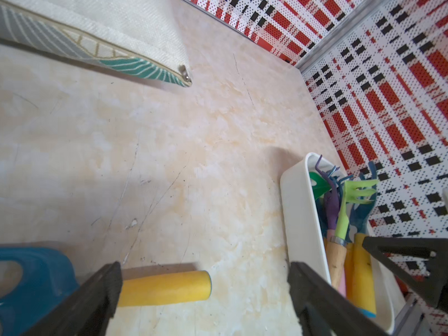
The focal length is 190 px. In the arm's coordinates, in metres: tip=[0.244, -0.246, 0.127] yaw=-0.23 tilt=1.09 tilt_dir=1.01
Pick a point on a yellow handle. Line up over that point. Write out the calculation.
Yellow handle: pixel (165, 288)
Going straight down, the gripper lands at: (143, 277)
Offset right in the picture ≈ 0.020 m
Offset up in the picture ≈ -0.008 m
Picture right, in the arm's axes = (cos(yaw), sin(yaw)) = (cos(-0.23), sin(-0.23)) = (0.974, -0.228)
Picture up, in the arm's axes = (-sin(yaw), cos(yaw)) = (0.228, 0.974)
Move = offset right * picture right + offset up * picture up = 0.020 * (0.974, -0.228) + (-0.008) * (0.228, 0.974) = (0.018, -0.012) m
Target = tip + move = (0.244, -0.246) + (0.018, -0.012) = (0.262, -0.258) m
Length of the move = sqrt(0.018^2 + (-0.012)^2) = 0.022 m
Lined up before the move (within 0.02 m)? 0.022 >= 0.02, so no
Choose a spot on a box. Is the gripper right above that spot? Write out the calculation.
Box: pixel (299, 203)
Going straight down, the gripper lands at: (143, 277)
Offset right in the picture ≈ 0.222 m
Offset up in the picture ≈ 0.099 m
Picture right, in the arm's axes = (cos(yaw), sin(yaw)) = (cos(-0.23), sin(-0.23)) = (0.974, -0.228)
Picture up, in the arm's axes = (-sin(yaw), cos(yaw)) = (0.228, 0.974)
Move = offset right * picture right + offset up * picture up = 0.222 * (0.974, -0.228) + 0.099 * (0.228, 0.974) = (0.239, 0.046) m
Target = tip + move = (0.244, -0.246) + (0.239, 0.046) = (0.483, -0.200) m
Length of the move = sqrt(0.239^2 + 0.046^2) = 0.243 m
Lined up (within 0.02 m)? 0.243 >= 0.02, so no
